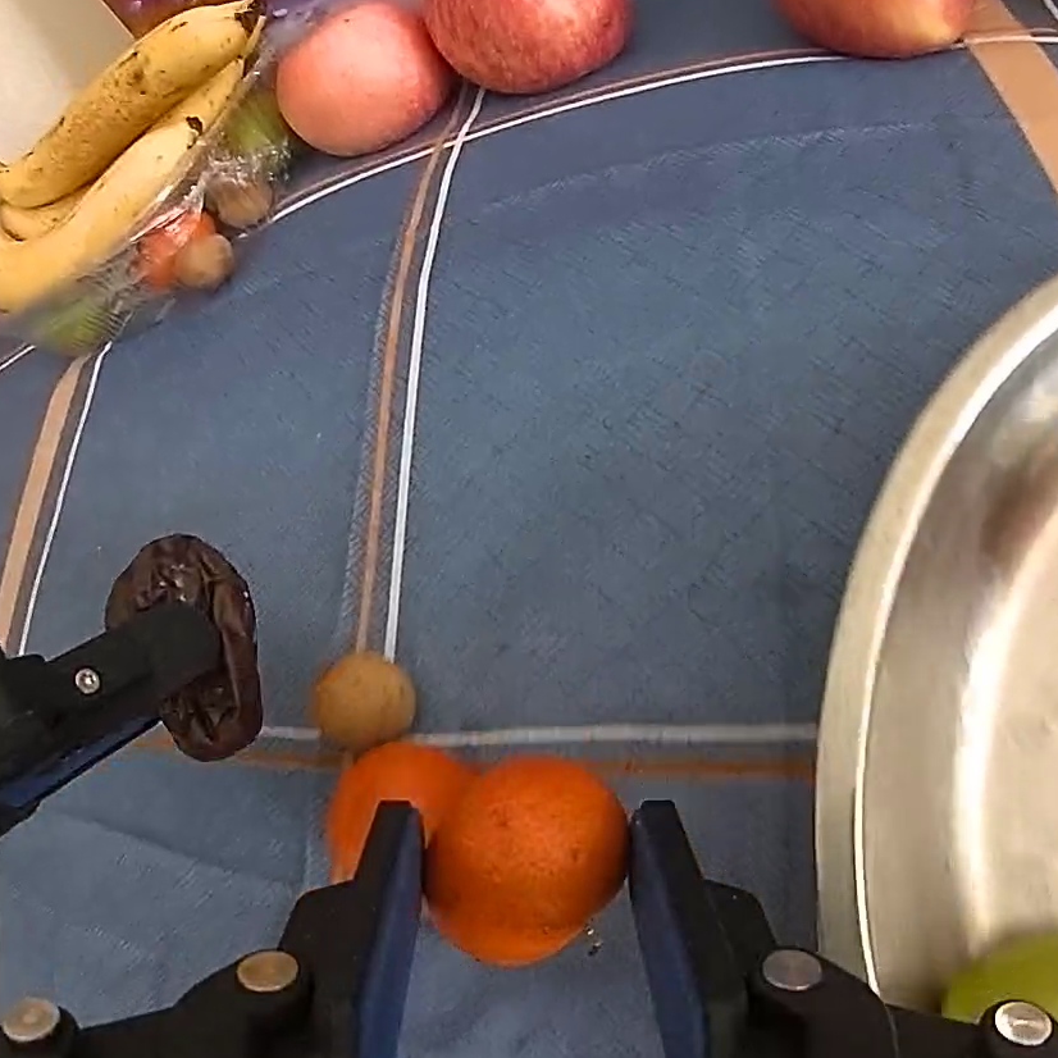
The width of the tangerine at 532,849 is 3.4 cm.
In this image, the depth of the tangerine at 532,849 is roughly 10.9 cm.
